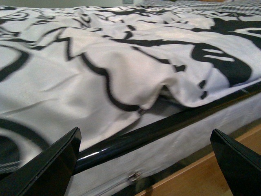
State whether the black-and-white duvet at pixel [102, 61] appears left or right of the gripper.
Left for the black-and-white duvet at pixel [102, 61].
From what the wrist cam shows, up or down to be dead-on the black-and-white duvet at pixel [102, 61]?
Head up to aim at the black-and-white duvet at pixel [102, 61].
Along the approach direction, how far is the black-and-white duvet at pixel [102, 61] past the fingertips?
6.9 cm in the pointing direction.
